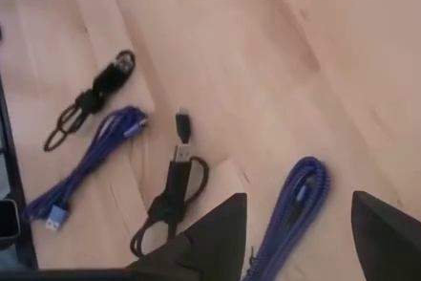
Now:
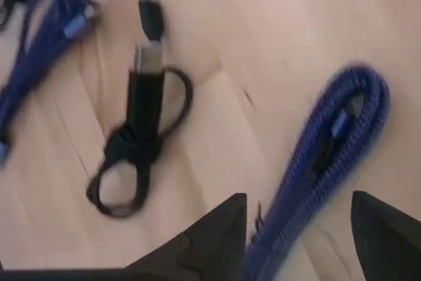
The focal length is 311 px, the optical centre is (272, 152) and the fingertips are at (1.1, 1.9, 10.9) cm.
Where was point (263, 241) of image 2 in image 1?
[255, 273]
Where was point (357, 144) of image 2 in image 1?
[313, 203]
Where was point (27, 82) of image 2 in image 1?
[91, 166]
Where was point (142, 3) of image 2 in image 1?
[178, 115]
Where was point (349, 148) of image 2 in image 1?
[308, 206]
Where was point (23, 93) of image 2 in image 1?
[85, 174]
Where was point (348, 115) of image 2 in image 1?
[306, 187]
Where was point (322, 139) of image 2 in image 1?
[291, 202]
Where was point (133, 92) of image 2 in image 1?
[170, 174]
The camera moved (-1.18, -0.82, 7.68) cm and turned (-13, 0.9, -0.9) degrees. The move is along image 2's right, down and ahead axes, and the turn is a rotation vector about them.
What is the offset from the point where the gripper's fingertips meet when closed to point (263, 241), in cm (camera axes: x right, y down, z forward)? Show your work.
In image 1: (255, 273)
Lens distortion: small
With the camera's turn undone = (255, 273) rotated by (13, -0.9, 0.9) degrees = (250, 197)
Disparity in y = 197 - 241 = -44 px
Pixels from centre = 197 - 152 = 45 px
Depth = (focal length · move down - pixels from centre · move ahead) / disparity = (311 · (-0.82) - 45 · 7.68) / (-44) = (-255.02 - 345.6) / (-44) = -600.62 / (-44) = 13.7 cm
Right of the camera = (x - centre x) · depth / focal length = (263 - 272) · 13.7 / 311 = -0.4 cm
Down from the camera = (y - centre y) · depth / focal length = (241 - 152) · 13.7 / 311 = 3.9 cm
From the fingertips = (right, down, depth) - fingertips = (-0.4, 3.9, 13.7) - (1.1, 1.9, 10.9) = (-1.5, 2.0, 2.8) cm
Would the fingertips close on that exact spot? no
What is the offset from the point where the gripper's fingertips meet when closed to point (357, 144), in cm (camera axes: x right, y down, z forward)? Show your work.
In image 1: (313, 203)
Lens distortion: small
With the camera's turn undone = (313, 203) rotated by (13, -0.9, 0.9) degrees = (307, 133)
Disparity in x = 307 - 357 = -50 px
Pixels from centre = 307 - 272 = 35 px
Depth = (focal length · move right - pixels from centre · move ahead) / disparity = (311 · (-1.18) - 35 · 7.68) / (-50) = (-366.98 - 268.8) / (-50) = -635.78 / (-50) = 12.7 cm
Right of the camera = (x - centre x) · depth / focal length = (357 - 272) · 12.7 / 311 = 3.5 cm
Down from the camera = (y - centre y) · depth / focal length = (144 - 152) · 12.7 / 311 = -0.3 cm
From the fingertips = (right, down, depth) - fingertips = (3.5, -0.3, 12.7) - (1.1, 1.9, 10.9) = (2.4, -2.2, 1.8) cm
Would the fingertips close on that exact spot? no
